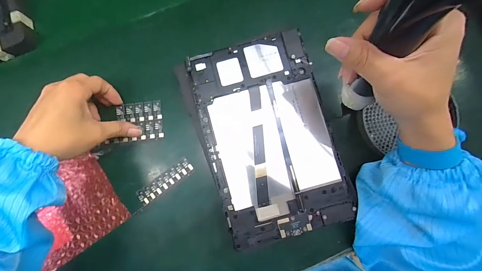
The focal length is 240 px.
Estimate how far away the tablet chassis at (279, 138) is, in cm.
29.0
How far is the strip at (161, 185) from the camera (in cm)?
30.9
